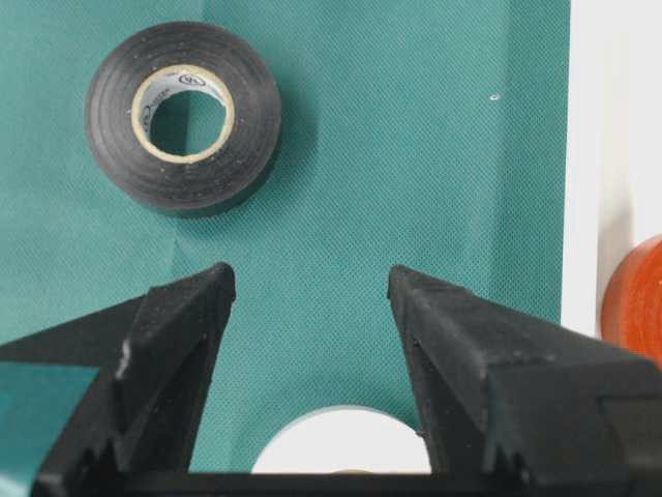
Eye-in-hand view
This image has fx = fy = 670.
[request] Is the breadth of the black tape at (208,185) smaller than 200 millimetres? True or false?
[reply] True.
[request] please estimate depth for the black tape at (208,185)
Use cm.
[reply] 23.6 centimetres.
